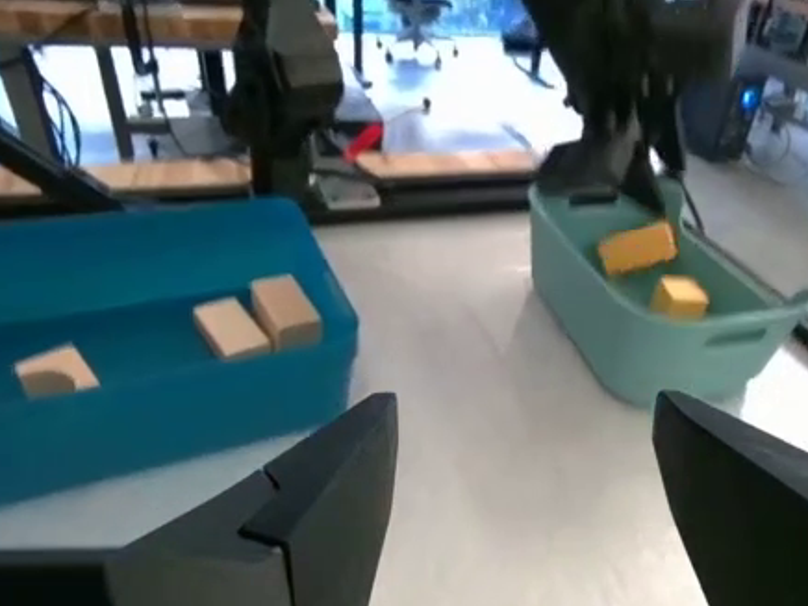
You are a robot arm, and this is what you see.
How far must the arm move sideways so the gripper is aligned with the pale tan block at (52, 373)? I need it in cm. Number only. Use signs: + is right.
-24.6
